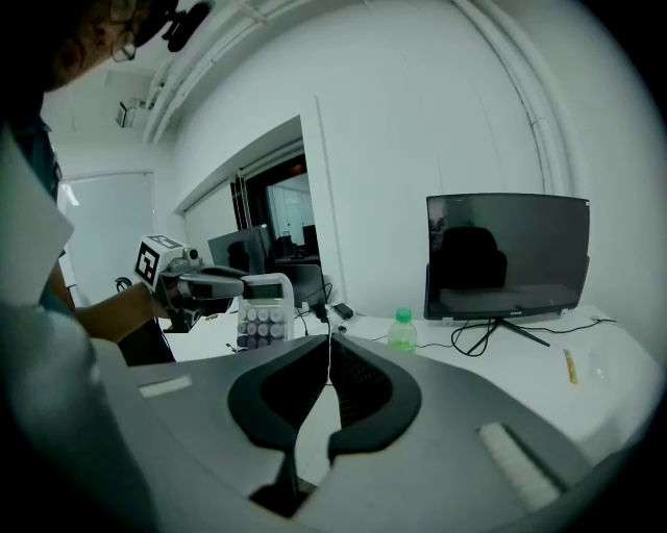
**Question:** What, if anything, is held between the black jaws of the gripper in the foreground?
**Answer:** The foreground gripper does not appear to be holding anything.

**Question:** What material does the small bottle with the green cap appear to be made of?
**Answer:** Translucent plastic

**Question:** depth check: the point at column 327, row 183 beyond the calculator @ column 262, row 309?
**Answer:** Yes.

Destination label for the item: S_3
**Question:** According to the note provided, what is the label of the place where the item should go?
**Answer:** S_3

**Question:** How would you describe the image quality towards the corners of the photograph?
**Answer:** The corners are darkened by a strong black vignette.

